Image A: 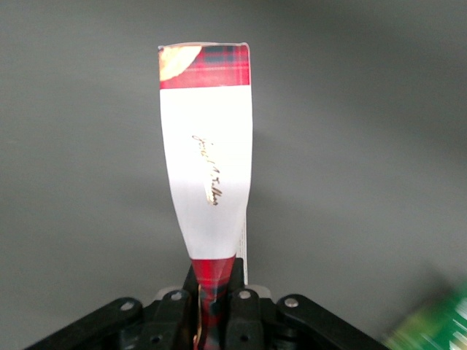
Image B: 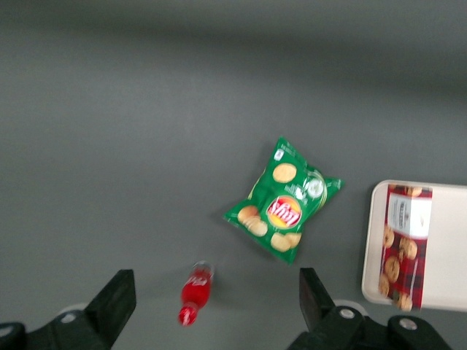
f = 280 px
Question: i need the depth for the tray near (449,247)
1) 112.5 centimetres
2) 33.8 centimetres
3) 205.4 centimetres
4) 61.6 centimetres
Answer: 4) 61.6 centimetres

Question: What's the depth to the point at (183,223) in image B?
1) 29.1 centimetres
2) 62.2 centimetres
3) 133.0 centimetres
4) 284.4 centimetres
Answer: 2) 62.2 centimetres

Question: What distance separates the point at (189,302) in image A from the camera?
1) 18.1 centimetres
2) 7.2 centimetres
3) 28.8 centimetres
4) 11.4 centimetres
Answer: 4) 11.4 centimetres

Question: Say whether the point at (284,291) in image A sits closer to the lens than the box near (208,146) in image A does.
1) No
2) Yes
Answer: 1) No

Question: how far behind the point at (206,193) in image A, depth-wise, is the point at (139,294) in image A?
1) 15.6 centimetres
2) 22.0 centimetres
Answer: 1) 15.6 centimetres

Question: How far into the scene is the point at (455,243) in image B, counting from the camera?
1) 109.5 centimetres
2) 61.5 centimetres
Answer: 2) 61.5 centimetres

